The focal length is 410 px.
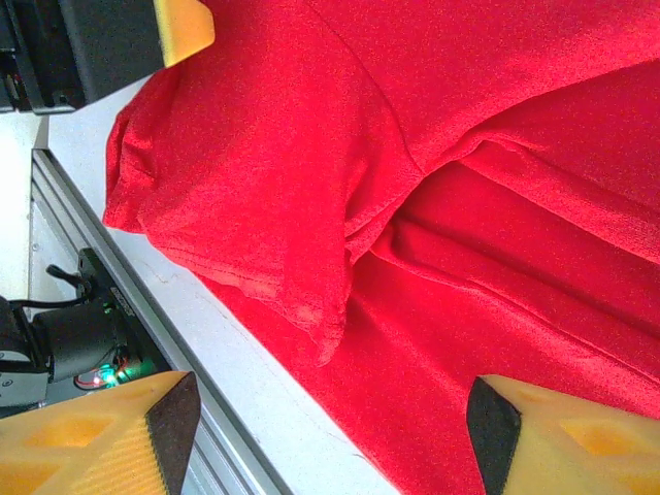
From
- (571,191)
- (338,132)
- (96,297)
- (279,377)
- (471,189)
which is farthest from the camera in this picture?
(96,297)

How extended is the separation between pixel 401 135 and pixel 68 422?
129 mm

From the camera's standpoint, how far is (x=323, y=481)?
0.220m

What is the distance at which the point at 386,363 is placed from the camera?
0.575ft

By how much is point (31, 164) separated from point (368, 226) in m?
0.575

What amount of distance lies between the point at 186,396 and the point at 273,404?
0.548 ft

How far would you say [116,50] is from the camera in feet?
0.527

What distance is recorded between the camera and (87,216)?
0.441m

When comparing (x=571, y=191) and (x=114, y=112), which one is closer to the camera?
(x=571, y=191)

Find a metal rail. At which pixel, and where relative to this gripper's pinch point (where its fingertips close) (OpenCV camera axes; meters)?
(137, 290), offset (-0.174, 0.005, 0.273)

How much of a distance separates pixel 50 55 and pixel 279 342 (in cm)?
16.5

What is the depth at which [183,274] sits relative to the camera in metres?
0.298

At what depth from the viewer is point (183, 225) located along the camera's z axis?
22.6 centimetres

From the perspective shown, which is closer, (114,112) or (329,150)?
(329,150)

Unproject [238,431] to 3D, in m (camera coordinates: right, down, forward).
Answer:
(-0.060, 0.124, 0.273)

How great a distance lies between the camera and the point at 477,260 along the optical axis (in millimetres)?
142

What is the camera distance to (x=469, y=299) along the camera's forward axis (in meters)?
0.145

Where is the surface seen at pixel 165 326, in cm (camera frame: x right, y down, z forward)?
(-13.4, 6.5, 33.4)
